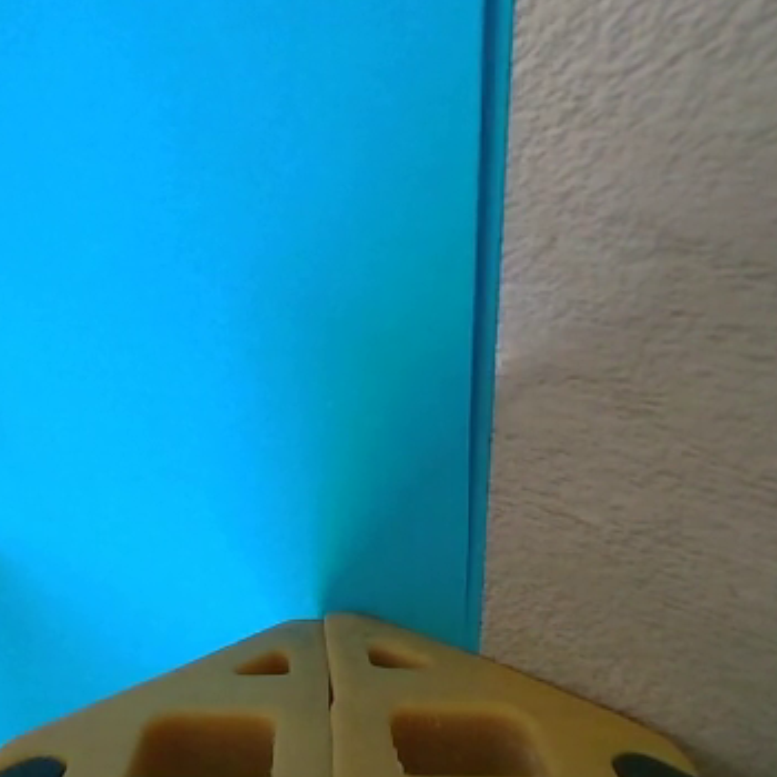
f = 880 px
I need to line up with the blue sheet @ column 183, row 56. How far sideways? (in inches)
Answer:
left 0.5
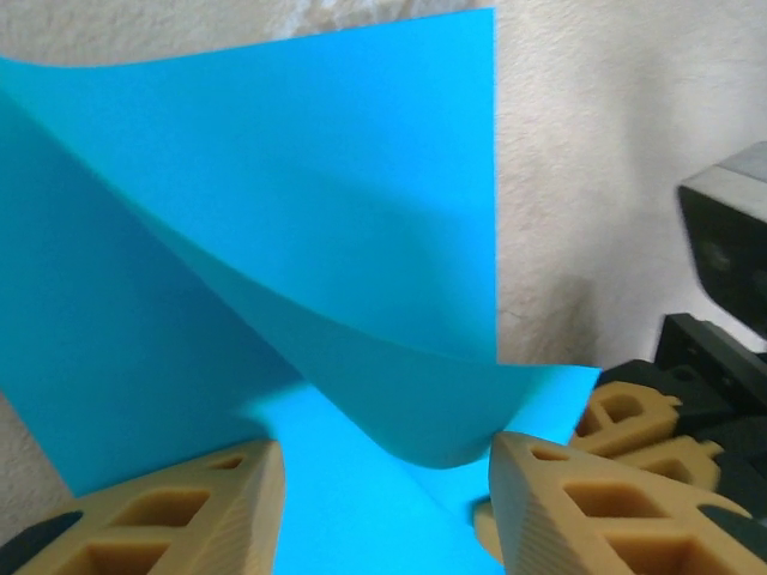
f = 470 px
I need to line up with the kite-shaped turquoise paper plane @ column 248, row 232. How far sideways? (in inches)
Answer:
left 0.9
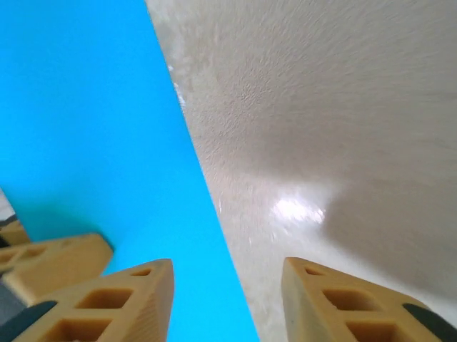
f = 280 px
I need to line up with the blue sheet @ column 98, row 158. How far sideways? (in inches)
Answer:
left 2.2
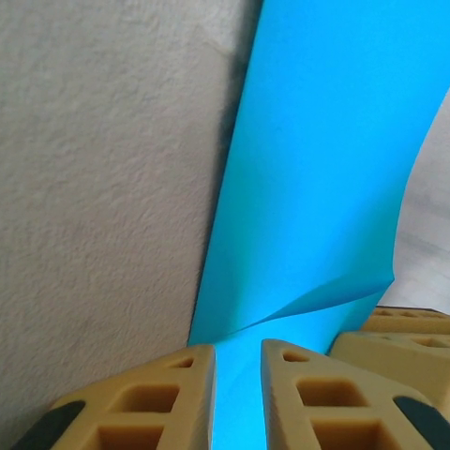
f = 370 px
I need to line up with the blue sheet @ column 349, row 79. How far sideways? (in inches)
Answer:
right 1.1
